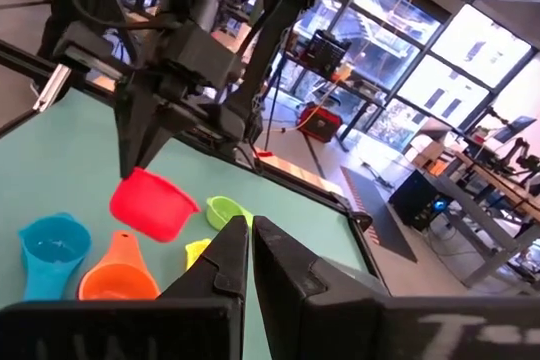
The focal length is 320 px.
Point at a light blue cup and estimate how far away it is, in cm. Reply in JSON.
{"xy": [54, 239], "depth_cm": 39.2}
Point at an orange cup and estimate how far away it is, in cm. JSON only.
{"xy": [119, 280], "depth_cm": 35.6}
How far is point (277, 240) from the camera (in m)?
0.08
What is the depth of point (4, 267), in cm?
35.2
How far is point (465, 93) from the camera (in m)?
4.36
